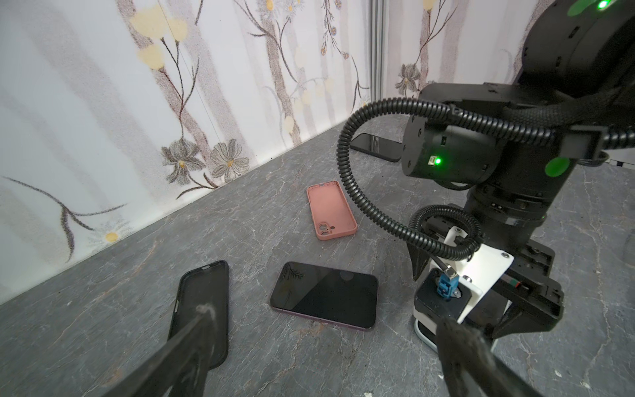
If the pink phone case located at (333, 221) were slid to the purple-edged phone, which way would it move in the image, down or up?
down

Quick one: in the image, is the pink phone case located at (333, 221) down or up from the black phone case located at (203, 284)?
up

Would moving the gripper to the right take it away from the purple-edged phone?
No.

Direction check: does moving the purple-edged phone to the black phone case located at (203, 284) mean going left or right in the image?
left

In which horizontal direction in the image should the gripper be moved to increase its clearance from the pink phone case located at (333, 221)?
left

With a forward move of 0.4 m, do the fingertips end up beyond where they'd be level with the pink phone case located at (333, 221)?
Yes.

